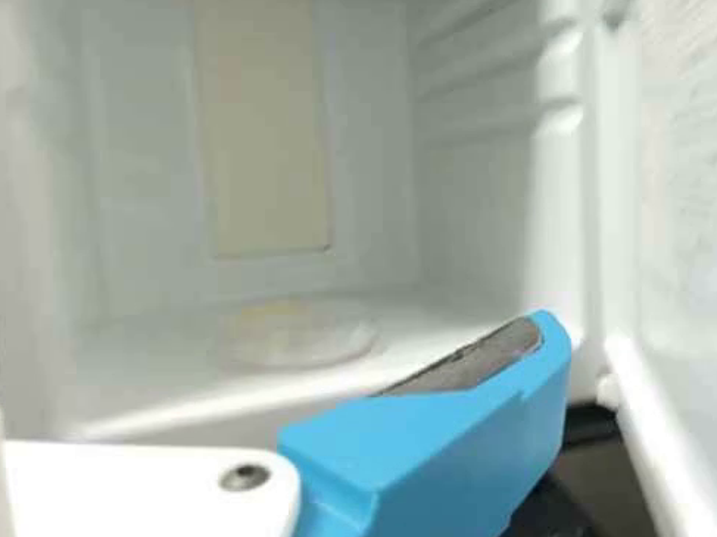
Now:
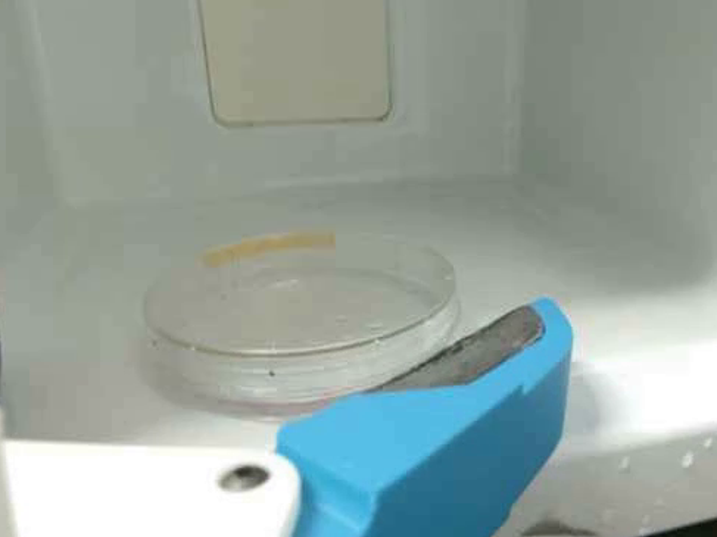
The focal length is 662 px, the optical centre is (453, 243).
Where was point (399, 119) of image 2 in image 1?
[337, 248]
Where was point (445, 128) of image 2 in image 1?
[367, 252]
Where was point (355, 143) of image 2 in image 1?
[307, 265]
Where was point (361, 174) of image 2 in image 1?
[312, 286]
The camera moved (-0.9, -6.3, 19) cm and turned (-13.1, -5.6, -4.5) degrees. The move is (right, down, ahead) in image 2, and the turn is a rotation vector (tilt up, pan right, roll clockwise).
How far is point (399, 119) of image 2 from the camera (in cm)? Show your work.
Match in image 1: (337, 248)
Lens distortion: small
Without the rotation = (337, 248) rotated by (13.1, 5.6, 4.5) degrees = (407, 88)
Shift in y = 88 - 119 = -31 px
Pixels from centre = 88 - 243 = -155 px
Depth = (focal length × move down - pixels from centre × move ahead) / shift = (662 × (-6.3) - (-155) × 19) / (-31) = (-4170.6 - (-2945)) / (-31) = -1225.6 / (-31) = 39.5 cm
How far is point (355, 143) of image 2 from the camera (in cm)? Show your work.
Match in image 1: (307, 265)
Lens distortion: small
Without the rotation = (307, 265) rotated by (13.1, 5.6, 4.5) degrees = (376, 104)
Shift in y = 104 - 143 = -39 px
Pixels from centre = 104 - 243 = -139 px
Depth = (focal length × move down - pixels from centre × move ahead) / shift = (662 × (-6.3) - (-139) × 19) / (-39) = (-4170.6 - (-2641)) / (-39) = -1529.6 / (-39) = 39.2 cm
